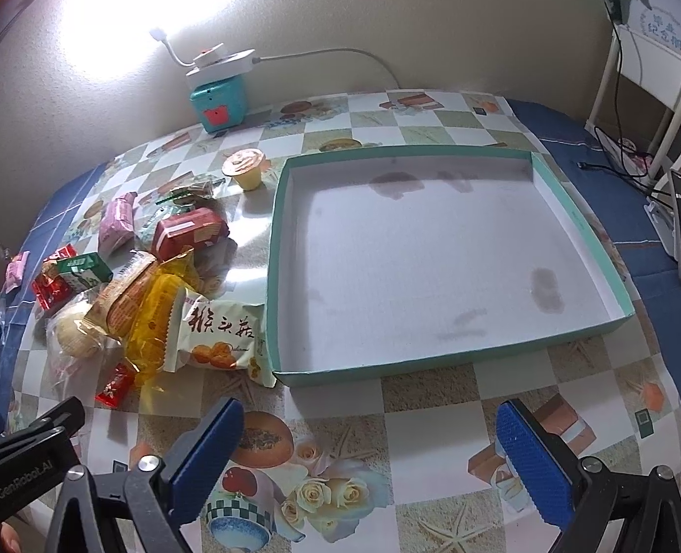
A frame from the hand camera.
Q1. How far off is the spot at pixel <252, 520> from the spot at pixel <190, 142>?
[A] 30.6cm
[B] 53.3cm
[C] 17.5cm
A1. [B] 53.3cm

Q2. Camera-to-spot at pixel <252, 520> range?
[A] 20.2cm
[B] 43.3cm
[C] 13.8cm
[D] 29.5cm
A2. [C] 13.8cm

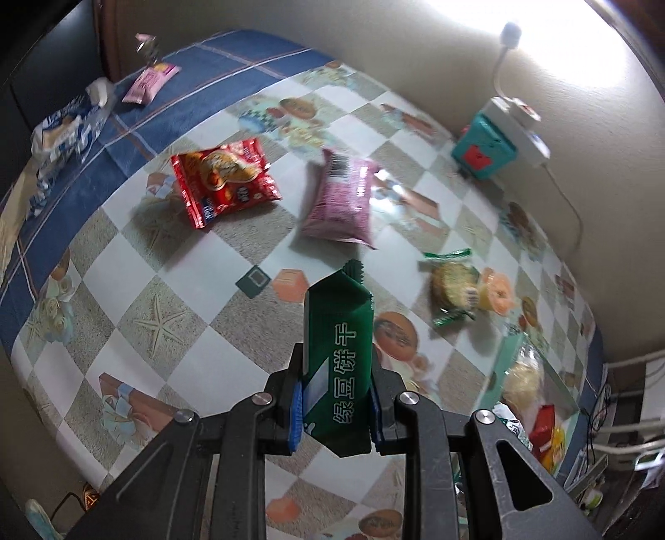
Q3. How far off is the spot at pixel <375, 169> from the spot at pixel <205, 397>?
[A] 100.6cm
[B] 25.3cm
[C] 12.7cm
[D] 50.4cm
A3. [B] 25.3cm

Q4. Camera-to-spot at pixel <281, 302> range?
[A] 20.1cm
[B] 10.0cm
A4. [A] 20.1cm

